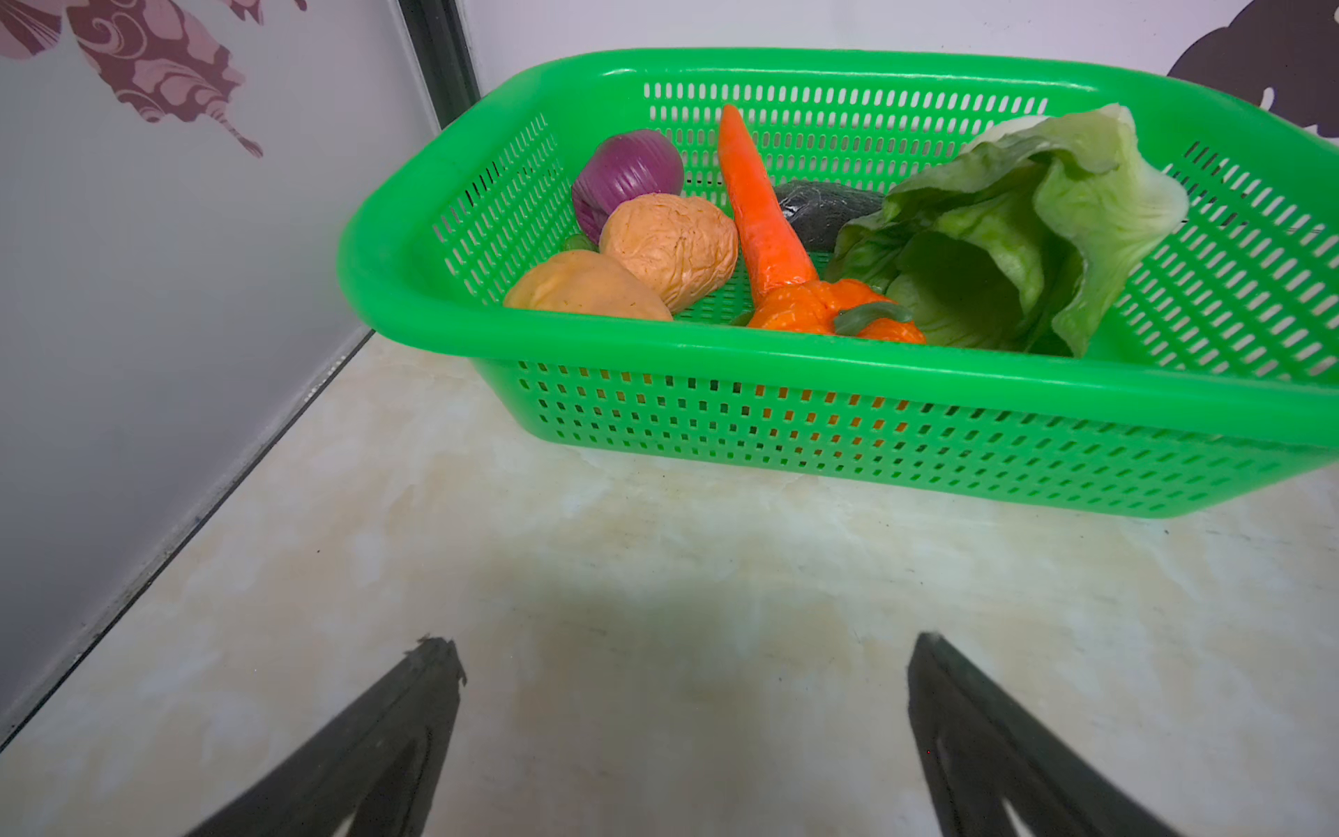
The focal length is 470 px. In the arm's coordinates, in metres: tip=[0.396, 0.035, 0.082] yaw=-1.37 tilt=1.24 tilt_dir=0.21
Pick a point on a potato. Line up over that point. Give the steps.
Potato: pixel (667, 236)
Spot straight below the gripper: (677, 747)
Gap right in the picture ≈ -0.002 m
Gap up in the picture ≈ 0.189 m
Picture right, in the arm's axes = (cos(yaw), sin(yaw)) = (cos(-1.37), sin(-1.37)) = (0.199, -0.980)
Picture up, in the arm's axes = (-sin(yaw), cos(yaw)) = (0.980, 0.199)
Move = gap right * picture right + gap up * picture up = -0.002 * (0.199, -0.980) + 0.189 * (0.980, 0.199) = (0.185, 0.040) m
Target = tip + move = (0.396, 0.035) + (0.185, 0.040) = (0.581, 0.075) m
Length of the move = sqrt(0.185^2 + 0.040^2) = 0.189 m
Already lined up (within 0.02 m)? 0.189 >= 0.02, so no
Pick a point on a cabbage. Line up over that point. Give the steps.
Cabbage: pixel (1006, 242)
Spot straight below the gripper: (677, 747)
Gap right in the picture ≈ 0.119 m
Gap up in the picture ≈ 0.123 m
Picture right, in the arm's axes = (cos(yaw), sin(yaw)) = (cos(-1.37), sin(-1.37)) = (0.199, -0.980)
Picture up, in the arm's axes = (-sin(yaw), cos(yaw)) = (0.980, 0.199)
Move = gap right * picture right + gap up * picture up = 0.119 * (0.199, -0.980) + 0.123 * (0.980, 0.199) = (0.144, -0.092) m
Target = tip + move = (0.396, 0.035) + (0.144, -0.092) = (0.540, -0.057) m
Length of the move = sqrt(0.144^2 + (-0.092)^2) = 0.171 m
Already lined up (within 0.02 m)? 0.171 >= 0.02, so no
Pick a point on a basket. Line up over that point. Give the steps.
Basket: pixel (1192, 411)
Spot straight below the gripper: (677, 747)
Gap right in the picture ≈ 0.126 m
Gap up in the picture ≈ 0.046 m
Picture right, in the arm's axes = (cos(yaw), sin(yaw)) = (cos(-1.37), sin(-1.37)) = (0.199, -0.980)
Picture up, in the arm's axes = (-sin(yaw), cos(yaw)) = (0.980, 0.199)
Move = gap right * picture right + gap up * picture up = 0.126 * (0.199, -0.980) + 0.046 * (0.980, 0.199) = (0.070, -0.114) m
Target = tip + move = (0.396, 0.035) + (0.070, -0.114) = (0.466, -0.079) m
Length of the move = sqrt(0.070^2 + (-0.114)^2) = 0.134 m
Already lined up (within 0.02 m)? 0.134 >= 0.02, so no
